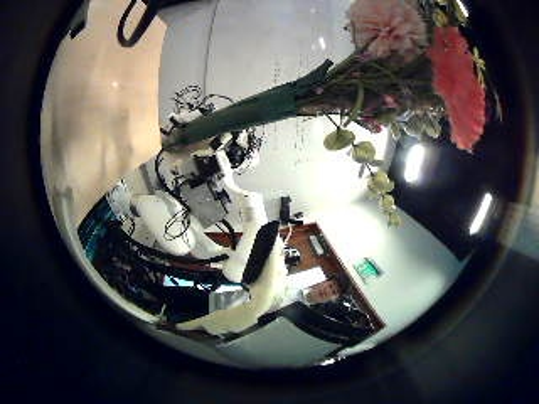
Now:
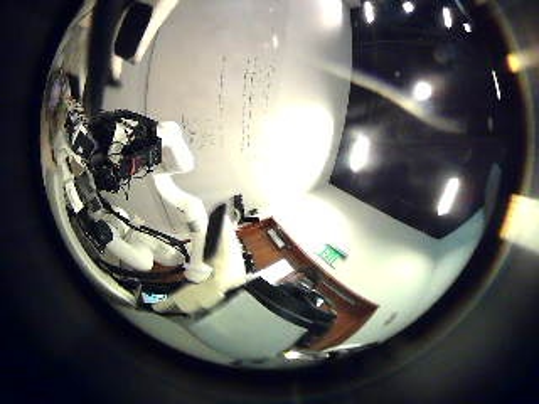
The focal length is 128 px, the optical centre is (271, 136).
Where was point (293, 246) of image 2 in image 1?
[332, 255]
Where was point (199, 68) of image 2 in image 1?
[254, 72]
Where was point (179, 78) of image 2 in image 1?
[235, 82]
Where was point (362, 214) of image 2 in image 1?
[406, 230]
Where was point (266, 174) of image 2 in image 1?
[317, 178]
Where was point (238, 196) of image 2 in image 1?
[286, 198]
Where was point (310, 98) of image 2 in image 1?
hidden
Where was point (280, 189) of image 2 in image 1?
[328, 195]
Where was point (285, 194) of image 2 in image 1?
[332, 201]
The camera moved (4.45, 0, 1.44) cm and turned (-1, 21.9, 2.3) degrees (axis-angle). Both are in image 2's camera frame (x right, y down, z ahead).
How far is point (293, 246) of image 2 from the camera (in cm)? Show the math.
In image 1: (332, 255)
Lens distortion: too large to triangulate
Depth by eye ≈ 119.6 cm
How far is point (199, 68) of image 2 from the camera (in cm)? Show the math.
In image 1: (254, 72)
Lens distortion: too large to triangulate
Depth by eye ≈ 89.4 cm
